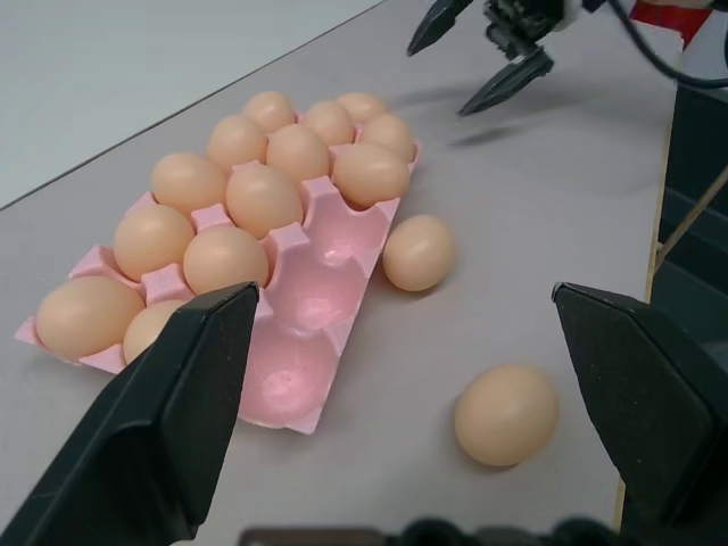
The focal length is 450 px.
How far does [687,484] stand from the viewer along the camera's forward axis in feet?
0.20

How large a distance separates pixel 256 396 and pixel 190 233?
90mm

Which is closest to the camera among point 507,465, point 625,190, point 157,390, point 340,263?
point 157,390

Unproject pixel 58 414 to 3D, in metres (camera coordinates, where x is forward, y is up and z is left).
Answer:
(0.192, -0.061, 0.132)

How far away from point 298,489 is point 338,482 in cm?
1.6

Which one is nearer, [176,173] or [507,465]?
[507,465]

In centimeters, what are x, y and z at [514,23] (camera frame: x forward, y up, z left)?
(33.5, 19.2, -11.6)

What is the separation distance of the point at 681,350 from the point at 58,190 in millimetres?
342

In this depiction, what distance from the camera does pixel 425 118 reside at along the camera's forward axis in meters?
0.39

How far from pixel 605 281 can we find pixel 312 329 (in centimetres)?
18.2

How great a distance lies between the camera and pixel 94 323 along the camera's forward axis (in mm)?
184

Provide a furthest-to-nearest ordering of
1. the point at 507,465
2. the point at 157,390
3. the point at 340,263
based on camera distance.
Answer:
the point at 340,263 → the point at 507,465 → the point at 157,390

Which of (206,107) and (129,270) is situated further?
(206,107)

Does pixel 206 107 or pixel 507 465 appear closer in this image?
pixel 507 465

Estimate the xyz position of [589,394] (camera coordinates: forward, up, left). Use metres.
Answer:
(0.088, -0.024, -0.045)

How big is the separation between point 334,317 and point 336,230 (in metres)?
0.06

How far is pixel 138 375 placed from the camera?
6.4cm

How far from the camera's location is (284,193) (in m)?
0.24

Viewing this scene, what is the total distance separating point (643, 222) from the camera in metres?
0.32

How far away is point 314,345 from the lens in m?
0.20

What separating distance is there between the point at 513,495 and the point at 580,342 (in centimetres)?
12.2

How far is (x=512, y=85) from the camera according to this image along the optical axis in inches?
13.28

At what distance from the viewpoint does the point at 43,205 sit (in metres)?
0.28
